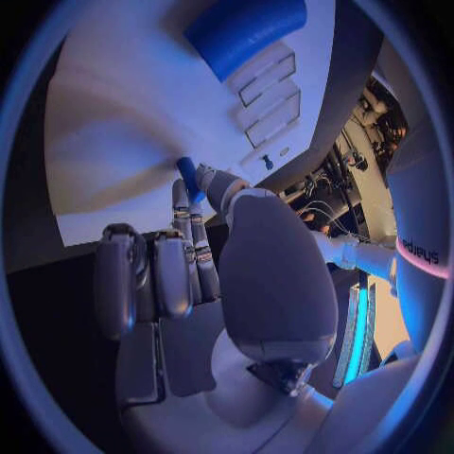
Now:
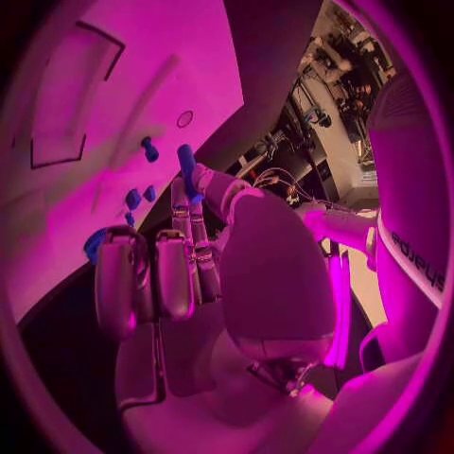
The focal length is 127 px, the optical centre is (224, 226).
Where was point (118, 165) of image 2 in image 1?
[245, 161]
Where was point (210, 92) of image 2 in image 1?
[298, 138]
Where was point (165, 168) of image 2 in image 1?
[254, 178]
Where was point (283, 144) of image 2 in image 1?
[321, 183]
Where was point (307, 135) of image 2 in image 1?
[346, 176]
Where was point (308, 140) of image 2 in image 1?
[346, 181]
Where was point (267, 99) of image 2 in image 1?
[320, 145]
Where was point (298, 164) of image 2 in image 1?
[335, 204]
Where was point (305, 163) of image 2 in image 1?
[341, 203]
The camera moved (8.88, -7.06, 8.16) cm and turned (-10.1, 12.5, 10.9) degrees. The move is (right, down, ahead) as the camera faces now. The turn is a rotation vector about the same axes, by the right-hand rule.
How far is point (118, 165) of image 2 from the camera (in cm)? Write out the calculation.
In image 1: (245, 161)
Lens distortion: too large to triangulate
Depth ≈ 10.4 cm
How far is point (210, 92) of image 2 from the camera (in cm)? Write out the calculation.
In image 1: (298, 138)
Lens distortion: too large to triangulate
Depth ≈ 12.0 cm
